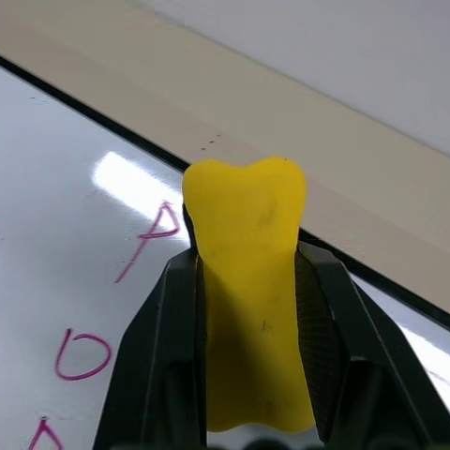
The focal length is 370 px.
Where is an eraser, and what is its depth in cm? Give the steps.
Position in the image: (247, 281)
Edge pixels: (243, 166), (253, 423)
Size in the image = √((253 - 243)² + (423 - 166)²) = 257 px
True size ≈ 6.3 cm
Distance = focal length · true size / size in the image = 370 · 6.3 / 257 = 9.1 cm
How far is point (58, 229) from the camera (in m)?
0.144
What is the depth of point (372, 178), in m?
0.138
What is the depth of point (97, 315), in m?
0.135
